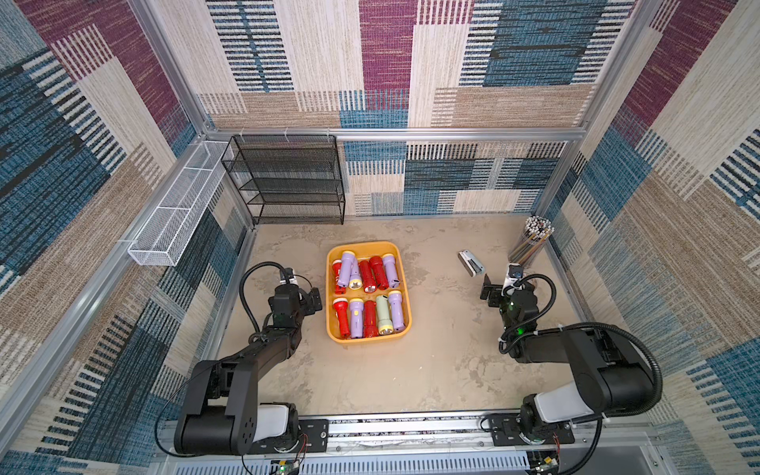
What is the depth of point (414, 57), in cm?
80.0
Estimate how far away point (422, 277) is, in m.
1.046
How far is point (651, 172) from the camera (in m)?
0.731
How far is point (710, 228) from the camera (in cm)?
60.2
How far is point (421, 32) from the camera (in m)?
0.752
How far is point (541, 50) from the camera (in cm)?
79.3
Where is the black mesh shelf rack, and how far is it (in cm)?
(285, 179), 111.3 cm
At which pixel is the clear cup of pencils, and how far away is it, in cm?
(538, 229), 92.8 cm
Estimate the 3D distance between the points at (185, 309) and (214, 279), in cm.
16.4
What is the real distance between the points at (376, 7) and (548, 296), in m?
0.966
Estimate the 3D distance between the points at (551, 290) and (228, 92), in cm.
101.0
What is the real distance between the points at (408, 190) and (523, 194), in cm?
46.3
